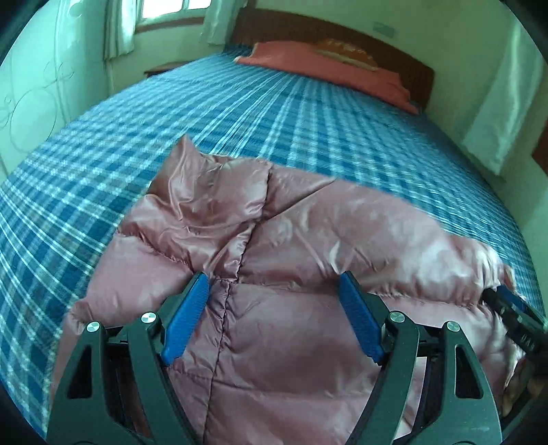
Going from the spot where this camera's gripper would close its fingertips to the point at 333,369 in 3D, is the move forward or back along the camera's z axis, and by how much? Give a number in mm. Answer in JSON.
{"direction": "back", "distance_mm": 42}

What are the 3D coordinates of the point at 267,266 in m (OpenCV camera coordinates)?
(-0.004, 0.026, 0.121)

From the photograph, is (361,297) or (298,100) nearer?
(361,297)

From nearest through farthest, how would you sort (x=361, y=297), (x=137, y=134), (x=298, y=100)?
1. (x=361, y=297)
2. (x=137, y=134)
3. (x=298, y=100)

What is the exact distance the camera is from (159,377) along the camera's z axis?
4.1cm

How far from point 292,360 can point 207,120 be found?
1.183ft

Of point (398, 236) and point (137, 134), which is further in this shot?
point (137, 134)

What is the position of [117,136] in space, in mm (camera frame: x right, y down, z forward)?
(-254, -139, 252)

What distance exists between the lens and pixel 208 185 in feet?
0.463

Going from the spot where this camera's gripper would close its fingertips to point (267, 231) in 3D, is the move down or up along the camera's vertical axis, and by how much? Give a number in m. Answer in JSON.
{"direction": "up", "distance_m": 0.029}

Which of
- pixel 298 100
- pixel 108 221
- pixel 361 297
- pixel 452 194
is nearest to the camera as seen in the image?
pixel 361 297

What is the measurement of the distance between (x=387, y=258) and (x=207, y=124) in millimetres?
322

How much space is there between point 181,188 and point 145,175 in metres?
0.115

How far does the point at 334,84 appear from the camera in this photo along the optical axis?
829mm

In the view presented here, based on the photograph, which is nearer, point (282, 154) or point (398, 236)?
point (398, 236)

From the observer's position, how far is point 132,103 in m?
0.346

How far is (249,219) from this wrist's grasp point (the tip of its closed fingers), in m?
0.040

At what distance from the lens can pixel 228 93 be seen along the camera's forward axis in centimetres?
44.4

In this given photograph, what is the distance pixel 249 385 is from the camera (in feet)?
0.280

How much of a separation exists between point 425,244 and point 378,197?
0.052 metres

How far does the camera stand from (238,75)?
0.611 metres

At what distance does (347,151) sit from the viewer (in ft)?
1.113

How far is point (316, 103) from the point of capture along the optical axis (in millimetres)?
508

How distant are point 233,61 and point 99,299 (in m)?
1.143

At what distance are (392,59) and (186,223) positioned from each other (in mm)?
1765

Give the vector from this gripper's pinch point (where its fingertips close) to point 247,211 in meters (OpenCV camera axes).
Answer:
(-0.017, -0.041, 0.002)

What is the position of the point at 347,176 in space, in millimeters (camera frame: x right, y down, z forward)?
(104, -65, 284)
